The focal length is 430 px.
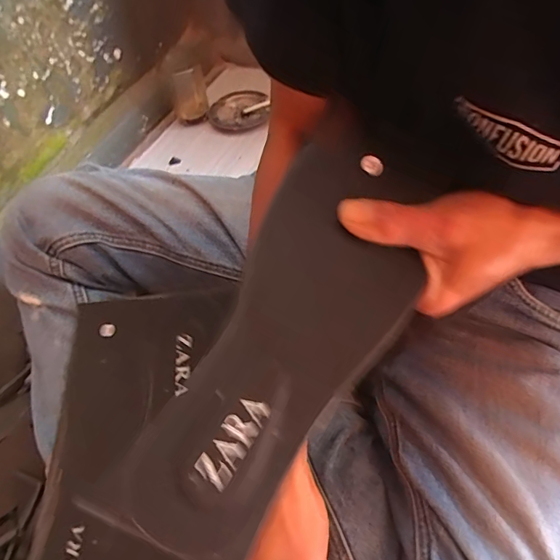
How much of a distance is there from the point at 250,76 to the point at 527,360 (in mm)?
799

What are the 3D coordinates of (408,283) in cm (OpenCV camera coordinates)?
(7.2, 0.3, 23.8)

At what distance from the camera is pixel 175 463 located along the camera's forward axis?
0.202 meters

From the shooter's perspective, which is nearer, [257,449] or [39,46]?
[257,449]

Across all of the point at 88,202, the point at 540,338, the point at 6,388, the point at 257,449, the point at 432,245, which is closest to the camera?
the point at 257,449

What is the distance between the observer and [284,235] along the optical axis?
0.831ft

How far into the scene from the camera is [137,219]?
42.8 centimetres

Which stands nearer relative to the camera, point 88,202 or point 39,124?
point 88,202

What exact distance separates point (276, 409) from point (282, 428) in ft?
0.033

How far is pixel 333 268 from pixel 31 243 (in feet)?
0.998

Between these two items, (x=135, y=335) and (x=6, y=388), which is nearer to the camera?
(x=135, y=335)

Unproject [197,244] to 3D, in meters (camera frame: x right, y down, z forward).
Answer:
(-0.080, -0.033, 0.429)

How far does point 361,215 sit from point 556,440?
0.222 metres

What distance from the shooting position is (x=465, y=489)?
28.3 cm

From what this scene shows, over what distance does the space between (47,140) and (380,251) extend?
0.652m

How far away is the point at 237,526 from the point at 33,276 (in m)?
0.328

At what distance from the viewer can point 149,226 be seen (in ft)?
1.405

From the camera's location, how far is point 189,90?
81.6cm

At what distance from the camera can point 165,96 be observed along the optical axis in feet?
2.800

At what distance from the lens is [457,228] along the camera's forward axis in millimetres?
230

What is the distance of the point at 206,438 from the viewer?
20.7 cm

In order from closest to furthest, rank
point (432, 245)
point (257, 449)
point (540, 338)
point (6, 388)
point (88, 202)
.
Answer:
1. point (257, 449)
2. point (432, 245)
3. point (540, 338)
4. point (88, 202)
5. point (6, 388)

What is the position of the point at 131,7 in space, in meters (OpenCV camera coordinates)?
(-0.250, -0.455, 0.790)
